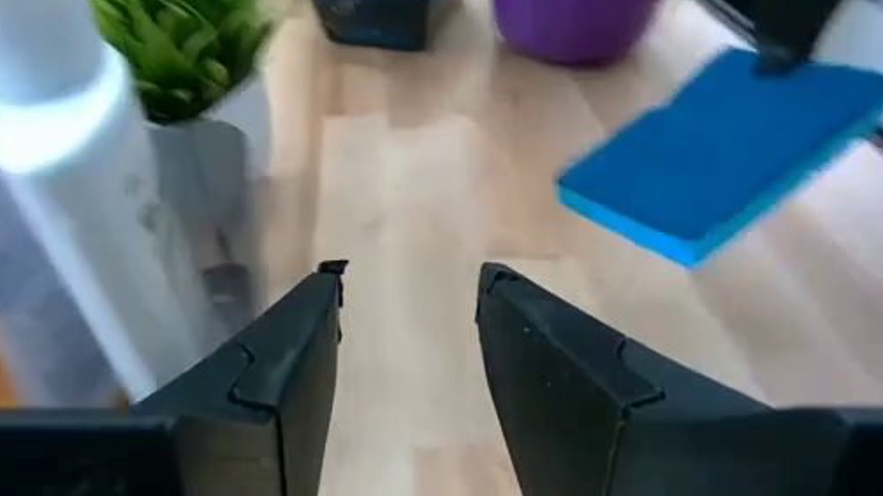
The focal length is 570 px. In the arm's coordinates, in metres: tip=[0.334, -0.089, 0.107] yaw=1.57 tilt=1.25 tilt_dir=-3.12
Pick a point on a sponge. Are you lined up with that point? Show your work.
Sponge: pixel (723, 150)
Where the gripper would land if lowered straight down: below the image
Gap right in the image ~ 0.117 m
Gap up in the image ~ 0.094 m
Image right, in the arm's axes = (cos(yaw), sin(yaw)) = (cos(1.57), sin(1.57)) = (0.001, 1.000)
Image up, in the arm's axes = (-sin(yaw), cos(yaw)) = (-1.000, 0.001)
Move = gap right * image right + gap up * image up = 0.117 * (0.001, 1.000) + 0.094 * (-1.000, 0.001) = (-0.094, 0.117) m
Target = tip + move = (0.334, -0.089) + (-0.094, 0.117) = (0.240, 0.028) m
Length of the move = sqrt((-0.094)**2 + 0.117**2) = 0.150 m
Lined up (within 0.02 m)? 0.150 >= 0.02, so no
